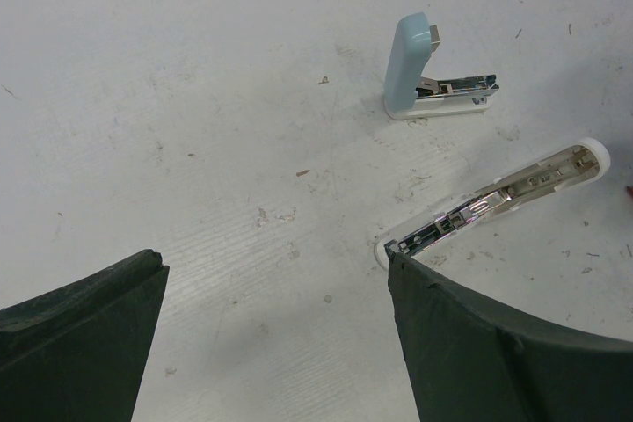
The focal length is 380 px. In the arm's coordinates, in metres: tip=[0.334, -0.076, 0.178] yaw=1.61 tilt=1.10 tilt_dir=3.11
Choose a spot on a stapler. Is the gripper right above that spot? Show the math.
Stapler: at (578, 164)
Where the gripper would land: (257, 279)
Error right in the image: about 0.202 m
Error up in the image: about 0.070 m
Image right, in the arm's axes = (cos(yaw), sin(yaw)) = (cos(1.61), sin(1.61)) = (-0.039, 0.999)
Image up, in the arm's axes = (-sin(yaw), cos(yaw)) = (-0.999, -0.039)
Move = error right * image right + error up * image up = 0.202 * (-0.039, 0.999) + 0.070 * (-0.999, -0.039) = (-0.078, 0.199) m
Goal = tip + move = (0.334, -0.076) + (-0.078, 0.199) = (0.256, 0.123) m
Distance to move = sqrt((-0.078)^2 + 0.199^2) = 0.214 m
Lined up (within 0.02 m)? 0.214 >= 0.02, so no
